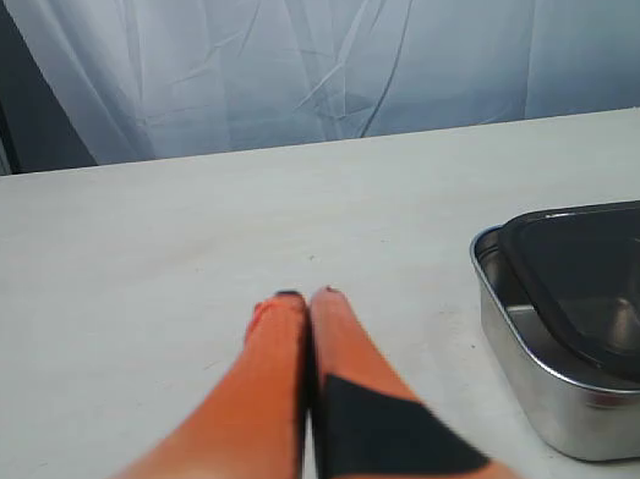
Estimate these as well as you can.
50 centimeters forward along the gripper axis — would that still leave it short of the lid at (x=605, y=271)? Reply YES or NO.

NO

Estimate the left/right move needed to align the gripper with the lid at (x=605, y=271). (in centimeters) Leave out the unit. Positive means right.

+19.7

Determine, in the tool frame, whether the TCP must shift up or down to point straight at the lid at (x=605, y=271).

down

